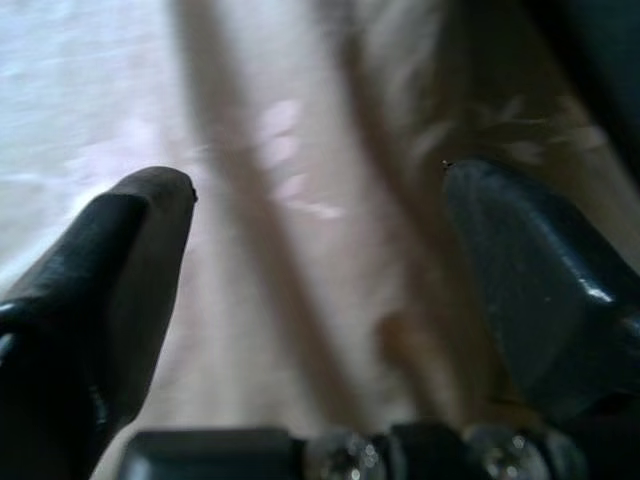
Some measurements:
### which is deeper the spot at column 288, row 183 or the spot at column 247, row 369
the spot at column 288, row 183

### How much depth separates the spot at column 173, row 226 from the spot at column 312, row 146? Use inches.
3.5 inches

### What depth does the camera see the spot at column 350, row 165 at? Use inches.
6.6 inches

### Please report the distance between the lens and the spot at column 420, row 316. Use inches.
6.0 inches

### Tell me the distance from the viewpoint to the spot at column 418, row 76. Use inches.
7.5 inches

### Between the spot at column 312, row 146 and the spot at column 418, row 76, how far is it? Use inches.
2.6 inches

